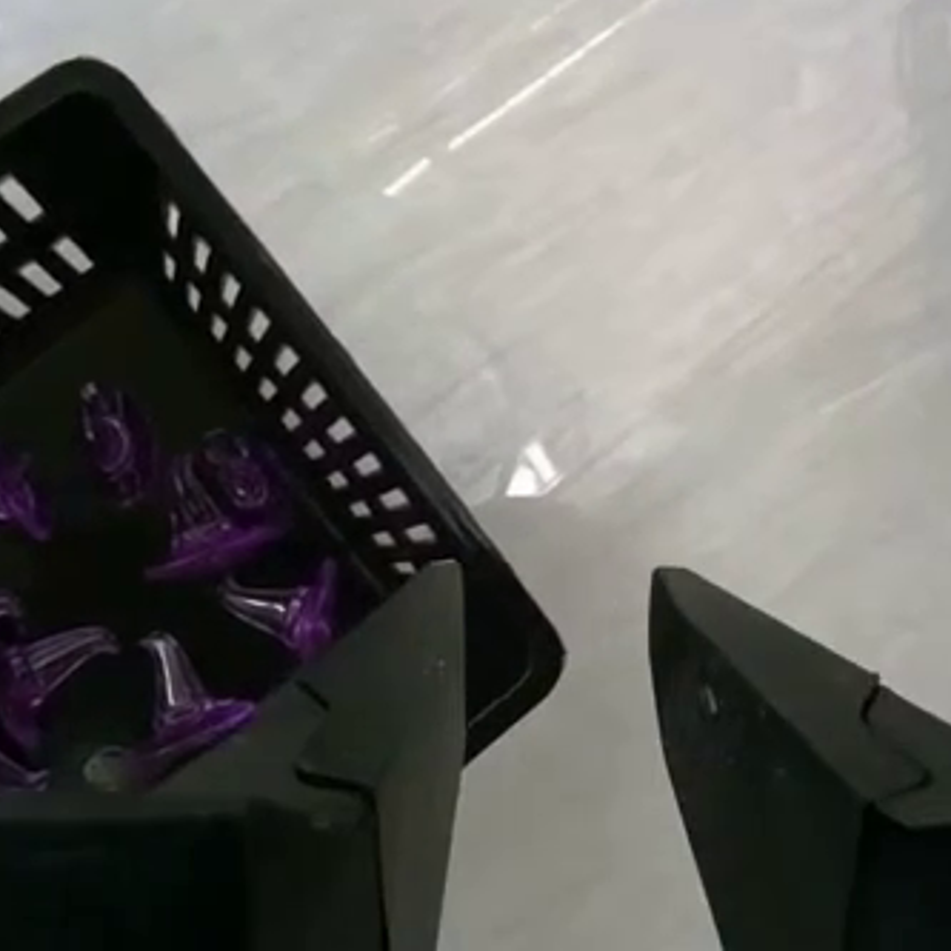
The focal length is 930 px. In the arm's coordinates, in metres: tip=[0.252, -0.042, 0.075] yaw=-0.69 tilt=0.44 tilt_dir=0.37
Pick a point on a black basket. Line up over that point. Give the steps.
Black basket: pixel (269, 352)
Where the gripper would land: (503, 582)
Gap right in the image ≈ -0.034 m
Gap up in the image ≈ 0.035 m
Image right, in the arm's axes = (cos(yaw), sin(yaw)) = (cos(-0.69), sin(-0.69)) = (0.771, -0.637)
Image up, in the arm's axes = (-sin(yaw), cos(yaw)) = (0.637, 0.771)
Move = gap right × image right + gap up × image up = -0.034 × (0.771, -0.637) + 0.035 × (0.637, 0.771) = (-0.004, 0.049) m
Target = tip + move = (0.252, -0.042) + (-0.004, 0.049) = (0.248, 0.007) m
Distance to move = √((-0.004)² + 0.049²) = 0.049 m
Lined up before moving (within 0.02 m)? 0.049 ≥ 0.02, so no
